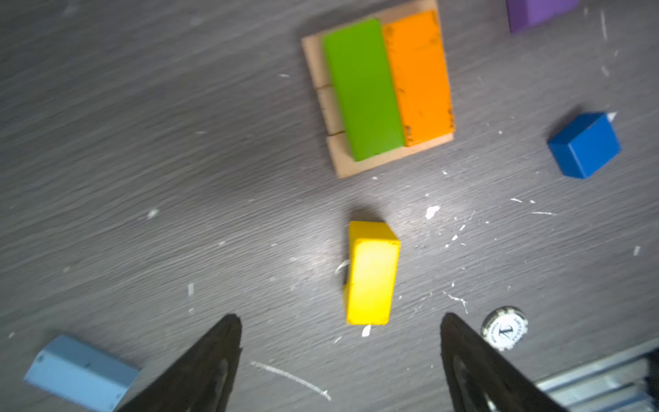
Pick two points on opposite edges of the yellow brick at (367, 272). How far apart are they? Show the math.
True size ≈ 3.1 cm
Edge pixels: (347, 271), (396, 275)
Size in pixels = √((396 - 347)² + (275 - 271)²) = 49 px
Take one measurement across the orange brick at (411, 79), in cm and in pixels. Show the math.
True size ≈ 2.9 cm
Edge pixels: (393, 83), (447, 72)
Size in pixels = √((447 - 393)² + (83 - 72)²) = 55 px
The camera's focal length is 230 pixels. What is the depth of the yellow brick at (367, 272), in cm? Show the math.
Distance from the camera = focal length × true size / size in pixels = 230 × 3.1 / 49 = 14.6 cm
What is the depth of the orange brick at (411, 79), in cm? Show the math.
Distance from the camera = focal length × true size / size in pixels = 230 × 2.9 / 55 = 12.1 cm
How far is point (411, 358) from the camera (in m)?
0.199
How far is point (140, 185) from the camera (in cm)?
14.8
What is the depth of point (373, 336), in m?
0.191
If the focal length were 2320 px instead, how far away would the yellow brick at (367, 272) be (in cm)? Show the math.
Distance from the camera = focal length × true size / size in pixels = 2320 × 3.1 / 49 = 146.8 cm
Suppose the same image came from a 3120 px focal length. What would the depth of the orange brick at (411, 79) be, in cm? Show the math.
Distance from the camera = focal length × true size / size in pixels = 3120 × 2.9 / 55 = 164.5 cm
